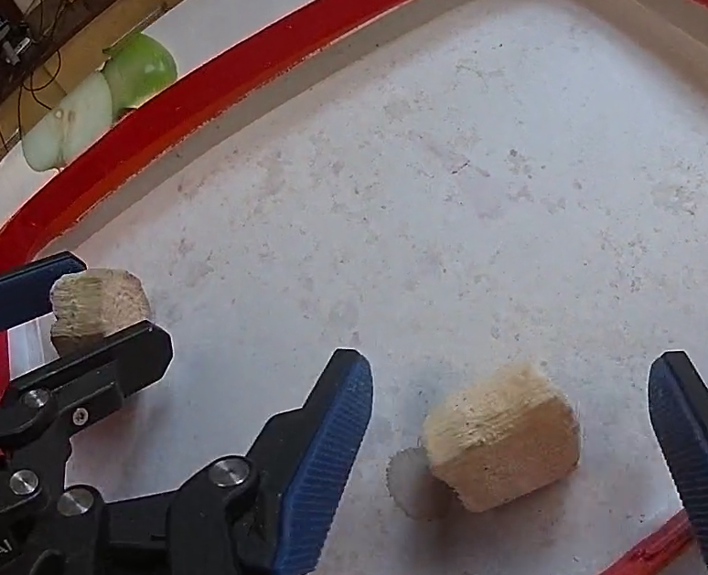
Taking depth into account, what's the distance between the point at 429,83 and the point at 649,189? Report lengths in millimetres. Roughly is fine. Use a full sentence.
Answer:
As the crow flies, the point at 429,83 to the point at 649,189 is 90 millimeters.
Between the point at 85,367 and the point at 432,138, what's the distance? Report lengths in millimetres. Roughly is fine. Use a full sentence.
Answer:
The segment joining the point at 85,367 and the point at 432,138 has a length of 130 millimeters.
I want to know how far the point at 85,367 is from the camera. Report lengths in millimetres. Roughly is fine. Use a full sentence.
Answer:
From the lens, the point at 85,367 is about 137 millimeters away.
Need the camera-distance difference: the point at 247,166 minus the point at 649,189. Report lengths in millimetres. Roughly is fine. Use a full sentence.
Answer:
The point at 247,166 is farther from the camera than the point at 649,189 by 60 millimeters.
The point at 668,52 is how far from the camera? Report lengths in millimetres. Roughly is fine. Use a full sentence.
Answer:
In camera coordinates, the point at 668,52 has a depth of 165 millimeters.
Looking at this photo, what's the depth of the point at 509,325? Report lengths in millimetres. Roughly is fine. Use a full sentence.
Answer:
In camera coordinates, the point at 509,325 has a depth of 146 millimeters.
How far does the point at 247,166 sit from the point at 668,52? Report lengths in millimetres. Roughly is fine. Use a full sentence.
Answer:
Measured point to point, the point at 668,52 and the point at 247,166 are 162 millimeters apart.
